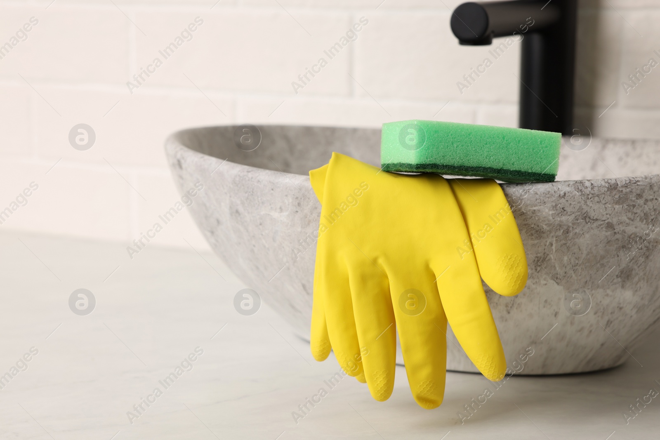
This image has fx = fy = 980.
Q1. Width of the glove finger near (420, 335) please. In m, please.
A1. 0.025 meters

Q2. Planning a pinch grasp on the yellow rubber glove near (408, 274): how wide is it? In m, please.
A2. 0.119 meters

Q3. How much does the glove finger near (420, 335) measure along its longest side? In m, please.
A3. 0.077 meters

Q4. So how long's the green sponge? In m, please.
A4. 0.101 meters

